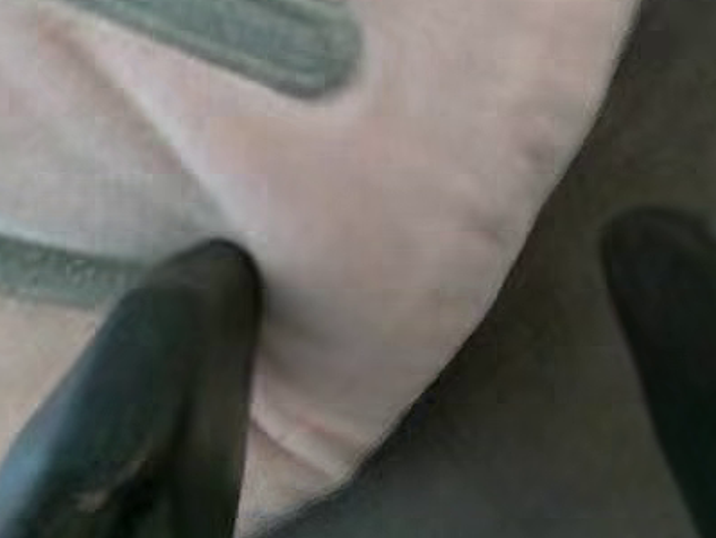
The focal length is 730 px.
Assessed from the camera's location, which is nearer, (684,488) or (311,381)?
(684,488)

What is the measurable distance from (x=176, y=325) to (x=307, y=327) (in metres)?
0.028

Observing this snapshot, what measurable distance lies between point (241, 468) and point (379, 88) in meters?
0.045

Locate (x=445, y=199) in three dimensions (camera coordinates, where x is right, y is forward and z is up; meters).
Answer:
(0.011, 0.089, 0.009)

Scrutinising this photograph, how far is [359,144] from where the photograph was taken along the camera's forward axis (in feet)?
0.280

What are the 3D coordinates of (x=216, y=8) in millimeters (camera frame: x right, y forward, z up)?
(-16, 80, 29)

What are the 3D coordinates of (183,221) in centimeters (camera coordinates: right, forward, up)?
(-2.2, 9.2, 0.6)

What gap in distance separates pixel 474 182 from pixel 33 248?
58 millimetres

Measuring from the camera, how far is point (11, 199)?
92 mm

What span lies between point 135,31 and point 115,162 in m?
0.016

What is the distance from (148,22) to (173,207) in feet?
0.073

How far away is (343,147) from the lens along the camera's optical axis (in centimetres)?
8.5

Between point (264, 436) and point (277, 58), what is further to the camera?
point (264, 436)

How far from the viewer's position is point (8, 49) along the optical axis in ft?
0.271

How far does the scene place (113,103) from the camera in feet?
0.279

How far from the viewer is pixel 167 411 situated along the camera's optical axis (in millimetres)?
63

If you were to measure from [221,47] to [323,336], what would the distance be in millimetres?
39

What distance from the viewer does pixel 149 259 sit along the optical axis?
0.096m

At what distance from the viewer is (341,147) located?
0.085 meters

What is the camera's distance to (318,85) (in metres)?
0.083
